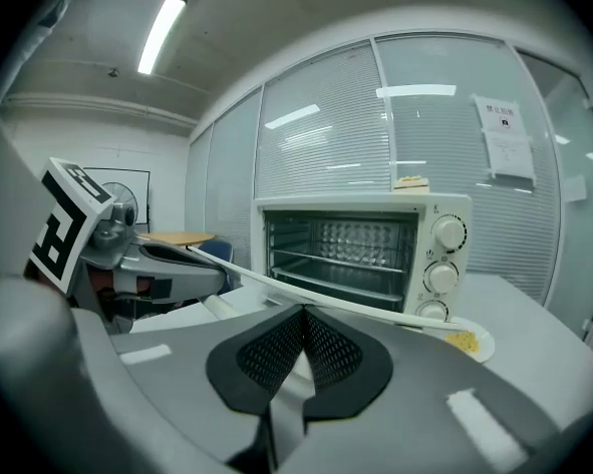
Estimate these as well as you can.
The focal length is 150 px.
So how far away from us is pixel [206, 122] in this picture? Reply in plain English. I'd estimate 74.8 inches.
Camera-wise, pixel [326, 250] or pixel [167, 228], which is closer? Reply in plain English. Pixel [326, 250] is closer to the camera.
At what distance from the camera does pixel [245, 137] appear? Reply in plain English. About 51.9 inches from the camera.
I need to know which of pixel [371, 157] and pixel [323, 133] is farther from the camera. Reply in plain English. Pixel [323, 133] is the more distant one.
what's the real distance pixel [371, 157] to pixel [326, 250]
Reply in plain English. About 23.6 inches.
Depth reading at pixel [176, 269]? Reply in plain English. Pixel [176, 269] sits about 4.5 inches away.
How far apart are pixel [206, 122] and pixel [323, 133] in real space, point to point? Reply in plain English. About 89.4 inches apart.
